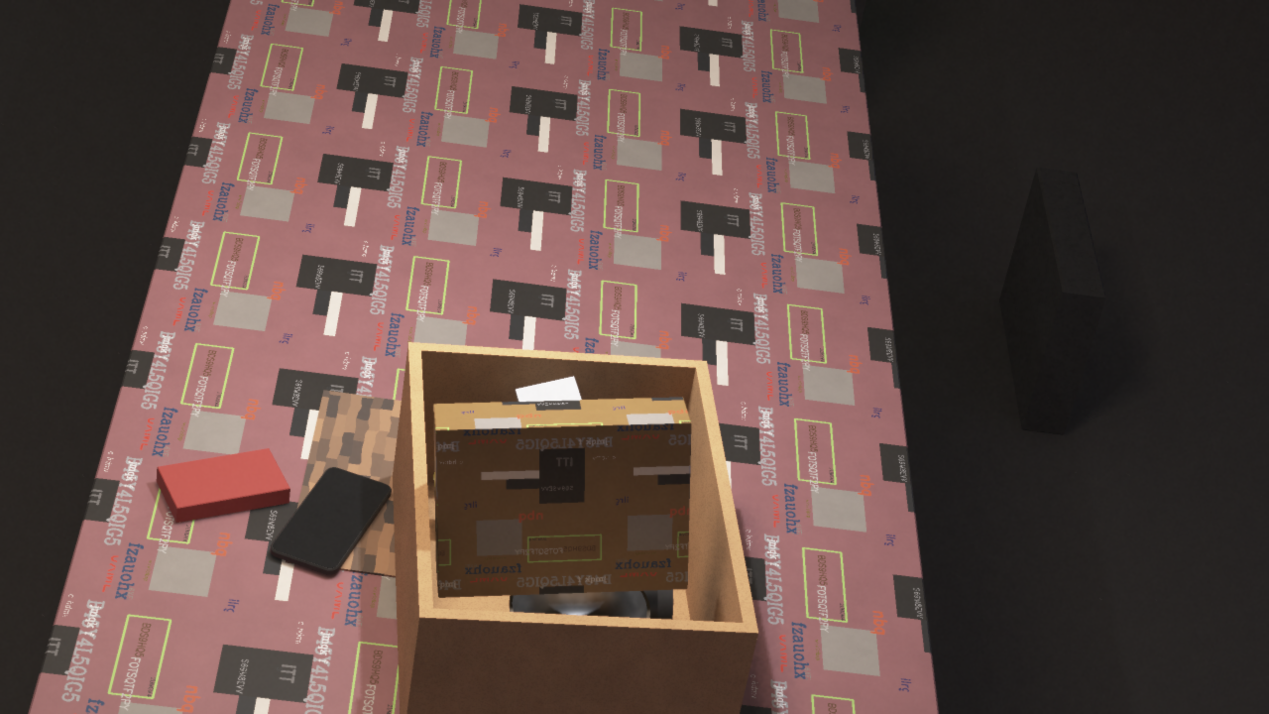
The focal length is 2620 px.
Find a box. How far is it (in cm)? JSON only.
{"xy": [222, 485], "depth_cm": 260.3}
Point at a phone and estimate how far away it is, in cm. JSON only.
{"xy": [330, 521], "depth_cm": 259.9}
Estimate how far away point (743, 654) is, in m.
2.329
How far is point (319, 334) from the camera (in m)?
2.862
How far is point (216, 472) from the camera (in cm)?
261.8
